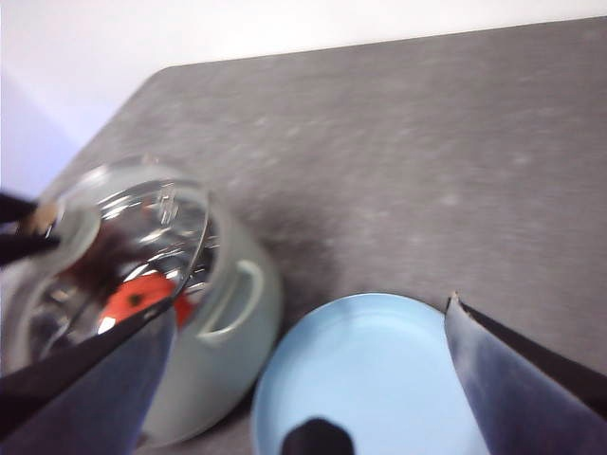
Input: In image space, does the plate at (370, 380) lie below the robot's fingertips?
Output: Yes
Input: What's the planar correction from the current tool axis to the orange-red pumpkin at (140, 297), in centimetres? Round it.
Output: 16 centimetres left, 14 centimetres down
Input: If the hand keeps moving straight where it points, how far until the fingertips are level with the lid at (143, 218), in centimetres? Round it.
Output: Approx. 31 centimetres
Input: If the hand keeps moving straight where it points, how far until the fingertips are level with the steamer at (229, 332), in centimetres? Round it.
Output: Approx. 15 centimetres
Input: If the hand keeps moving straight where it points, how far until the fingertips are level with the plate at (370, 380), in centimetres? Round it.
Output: Approx. 19 centimetres
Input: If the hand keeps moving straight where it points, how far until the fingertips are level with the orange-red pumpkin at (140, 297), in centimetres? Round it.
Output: Approx. 24 centimetres
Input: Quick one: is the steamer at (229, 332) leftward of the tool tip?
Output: Yes
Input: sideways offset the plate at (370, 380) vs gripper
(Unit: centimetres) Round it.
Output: 5 centimetres right
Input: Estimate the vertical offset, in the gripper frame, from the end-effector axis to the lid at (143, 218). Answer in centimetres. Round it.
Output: 8 centimetres down
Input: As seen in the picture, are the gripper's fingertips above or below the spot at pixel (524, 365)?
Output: Above
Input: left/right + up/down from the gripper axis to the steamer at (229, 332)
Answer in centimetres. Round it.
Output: 6 centimetres left, 12 centimetres down
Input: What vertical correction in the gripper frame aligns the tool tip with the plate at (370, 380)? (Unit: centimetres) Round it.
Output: 19 centimetres down
